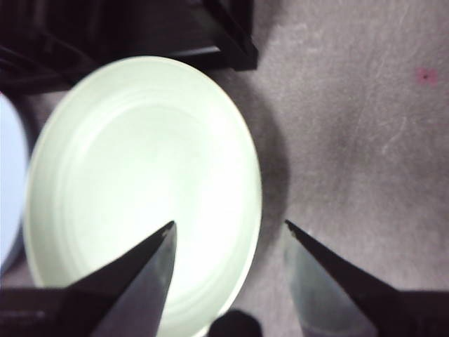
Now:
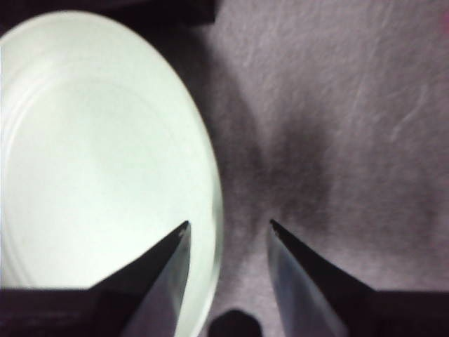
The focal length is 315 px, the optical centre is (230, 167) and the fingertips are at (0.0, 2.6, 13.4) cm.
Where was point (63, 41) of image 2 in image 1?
[143, 76]
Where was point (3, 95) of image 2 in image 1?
[84, 114]
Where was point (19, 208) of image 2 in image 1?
[81, 206]
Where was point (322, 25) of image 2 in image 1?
[334, 74]
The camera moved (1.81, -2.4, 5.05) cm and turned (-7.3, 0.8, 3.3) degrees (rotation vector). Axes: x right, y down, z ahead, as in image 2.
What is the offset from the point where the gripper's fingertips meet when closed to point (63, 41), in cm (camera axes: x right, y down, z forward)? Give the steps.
In image 1: (143, 76)
Lens distortion: small
With the camera's turn undone = (143, 76) rotated by (7.3, -0.8, -3.3) degrees = (128, 36)
Disparity in x = 128 - 63 = 65 px
Pixels from centre = 128 - 230 = -102 px
Depth = (focal length · move right - pixels from centre · move ahead) / disparity = (315 · 1.81 - (-102) · 5.05) / 65 = (570.15 - (-515.1)) / 65 = 1085.25 / 65 = 16.7 cm
Right of the camera = (x - centre x) · depth / focal length = (63 - 230) · 16.7 / 315 = -8.9 cm
Down from the camera = (y - centre y) · depth / focal length = (41 - 167) · 16.7 / 315 = -6.7 cm
Offset = (right, down, depth) - fingertips = (-8.9, -6.7, 16.7) - (0.0, 2.6, 13.4) = (-8.9, -9.3, 3.3) cm
Between the fingers? no
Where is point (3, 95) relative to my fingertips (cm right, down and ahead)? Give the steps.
In image 1: (84, 114)
Lens distortion: small
With the camera's turn undone = (84, 114) rotated by (7.3, -0.8, -3.3) degrees = (70, 80)
Disparity in x = 70 - 3 = 67 px
Pixels from centre = 70 - 230 = -160 px
Depth = (focal length · move right - pixels from centre · move ahead) / disparity = (315 · 1.81 - (-160) · 5.05) / 67 = (570.15 - (-808)) / 67 = 1378.15 / 67 = 20.6 cm
Right of the camera = (x - centre x) · depth / focal length = (3 - 230) · 20.6 / 315 = -14.8 cm
Down from the camera = (y - centre y) · depth / focal length = (95 - 167) · 20.6 / 315 = -4.7 cm
Offset = (right, down, depth) - fingertips = (-14.8, -4.7, 20.6) - (0.0, 2.6, 13.4) = (-14.8, -7.3, 7.2) cm
Between the fingers? no
